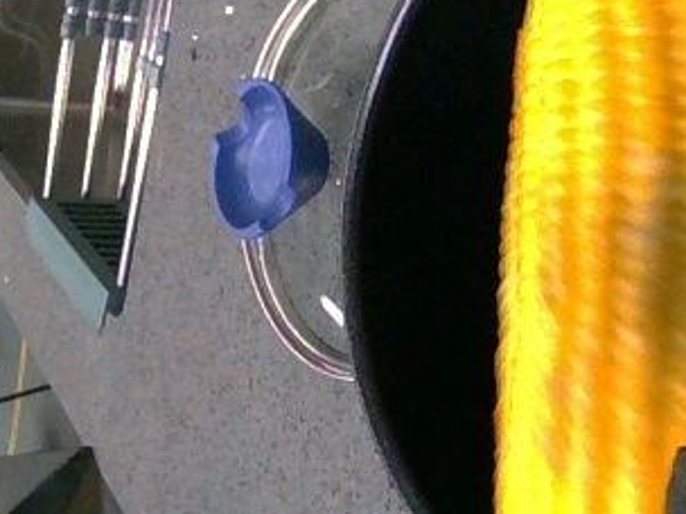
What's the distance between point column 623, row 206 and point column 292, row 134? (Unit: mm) 190 mm
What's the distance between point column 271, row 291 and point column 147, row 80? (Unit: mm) 219 mm
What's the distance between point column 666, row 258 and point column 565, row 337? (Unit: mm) 20 mm
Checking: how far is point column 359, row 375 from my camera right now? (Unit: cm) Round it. 22 cm
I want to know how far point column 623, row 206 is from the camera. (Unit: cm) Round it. 15 cm
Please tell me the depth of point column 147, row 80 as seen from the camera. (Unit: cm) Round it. 56 cm
